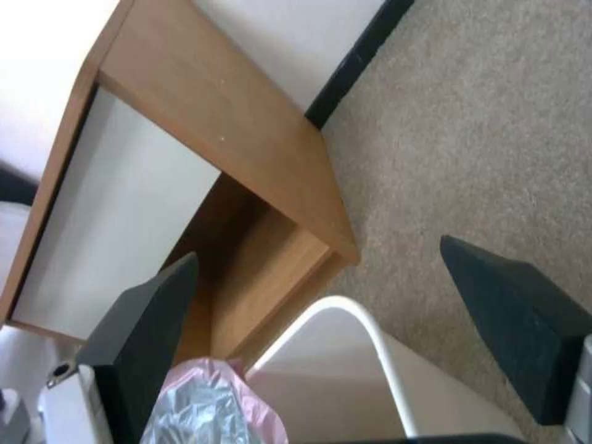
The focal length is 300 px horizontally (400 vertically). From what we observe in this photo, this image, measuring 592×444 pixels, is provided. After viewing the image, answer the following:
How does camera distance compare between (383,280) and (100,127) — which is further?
(383,280)

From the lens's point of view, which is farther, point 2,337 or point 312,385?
point 2,337

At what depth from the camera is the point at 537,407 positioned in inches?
3.05

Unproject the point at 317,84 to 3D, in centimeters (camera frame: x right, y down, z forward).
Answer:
(4.9, -24.9, 71.6)

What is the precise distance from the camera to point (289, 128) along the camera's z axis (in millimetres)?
617

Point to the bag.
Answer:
[203, 407]

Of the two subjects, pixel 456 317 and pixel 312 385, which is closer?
pixel 312 385

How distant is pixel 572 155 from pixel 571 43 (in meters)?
0.128

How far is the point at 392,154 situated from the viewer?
575 mm

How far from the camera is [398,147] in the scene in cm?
56.9

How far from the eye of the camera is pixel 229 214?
823 millimetres

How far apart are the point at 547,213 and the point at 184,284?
1.436ft

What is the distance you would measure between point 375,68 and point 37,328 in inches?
29.24

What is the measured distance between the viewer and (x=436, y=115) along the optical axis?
528mm

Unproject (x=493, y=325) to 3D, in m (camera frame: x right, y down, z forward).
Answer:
(0.062, 0.024, 0.094)

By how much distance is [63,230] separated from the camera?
38.5 cm

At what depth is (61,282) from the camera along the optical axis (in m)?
0.434

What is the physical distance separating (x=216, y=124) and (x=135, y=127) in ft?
0.347
